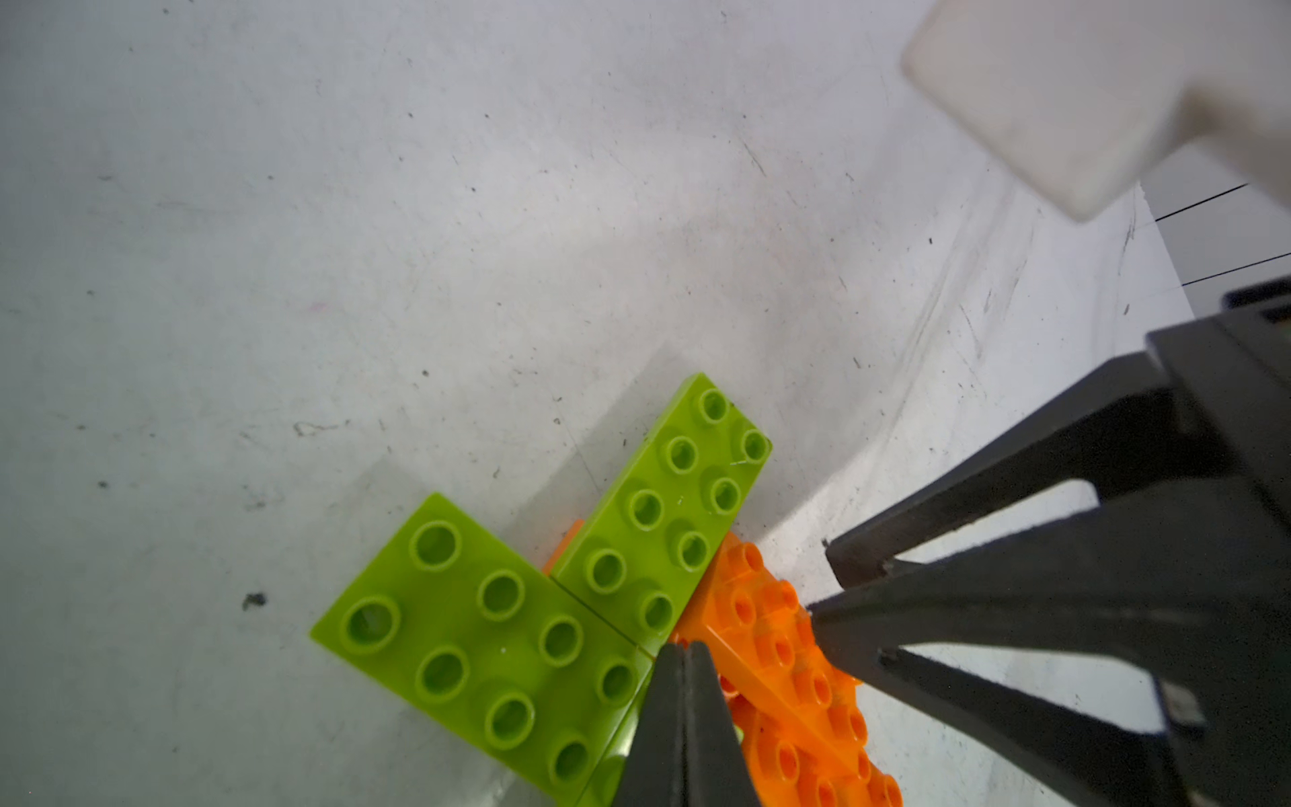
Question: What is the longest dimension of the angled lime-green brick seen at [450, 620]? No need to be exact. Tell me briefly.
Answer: I'd say 2 in.

